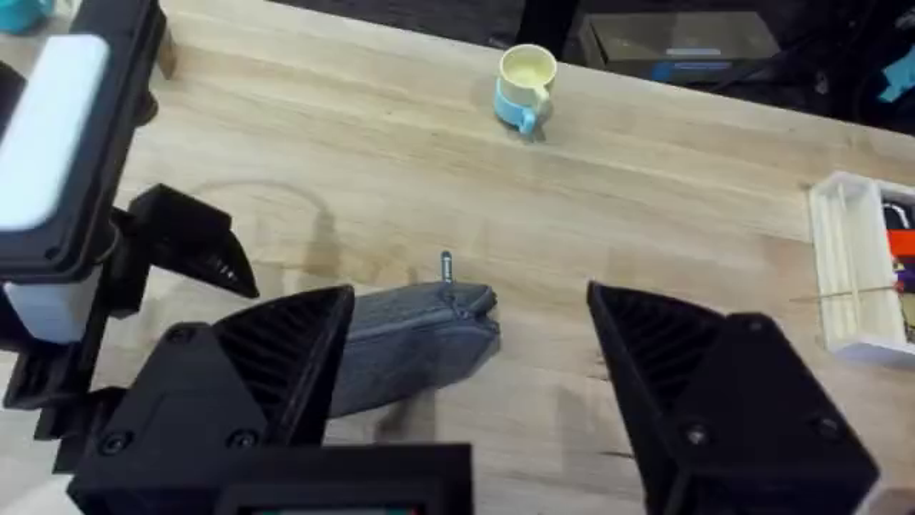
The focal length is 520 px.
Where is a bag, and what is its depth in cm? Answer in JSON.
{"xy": [415, 344], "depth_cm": 37.0}
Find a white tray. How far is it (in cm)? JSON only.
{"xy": [862, 272], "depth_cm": 50.6}
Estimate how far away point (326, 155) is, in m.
0.523
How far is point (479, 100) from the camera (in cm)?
57.5
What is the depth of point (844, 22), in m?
1.693
